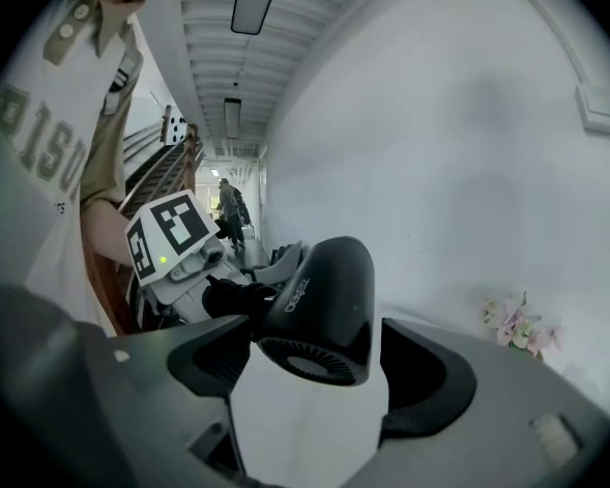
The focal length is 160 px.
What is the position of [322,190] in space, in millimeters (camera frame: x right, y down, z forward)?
(104, -327, 911)

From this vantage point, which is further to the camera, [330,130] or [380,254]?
[330,130]

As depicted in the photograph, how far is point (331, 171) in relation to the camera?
799 millimetres

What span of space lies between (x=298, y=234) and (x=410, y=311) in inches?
41.08

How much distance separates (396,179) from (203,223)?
1.808ft

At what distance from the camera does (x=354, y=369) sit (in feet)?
0.210

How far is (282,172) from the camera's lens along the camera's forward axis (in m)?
1.659

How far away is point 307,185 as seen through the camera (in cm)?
110.5

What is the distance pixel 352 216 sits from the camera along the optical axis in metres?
0.691

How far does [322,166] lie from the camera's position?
34.71 inches

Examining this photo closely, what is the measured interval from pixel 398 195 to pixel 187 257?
0.567m

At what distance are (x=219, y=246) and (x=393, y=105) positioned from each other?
681mm

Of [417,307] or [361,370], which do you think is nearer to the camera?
[361,370]

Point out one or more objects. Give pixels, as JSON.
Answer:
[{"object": "dryer", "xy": [327, 291]}, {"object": "flowers", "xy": [519, 325]}]

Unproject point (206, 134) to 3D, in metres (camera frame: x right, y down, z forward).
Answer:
(-1.909, -2.068, 2.357)

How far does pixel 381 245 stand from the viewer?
553 millimetres

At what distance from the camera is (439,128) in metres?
0.282

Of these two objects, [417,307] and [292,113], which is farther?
[292,113]
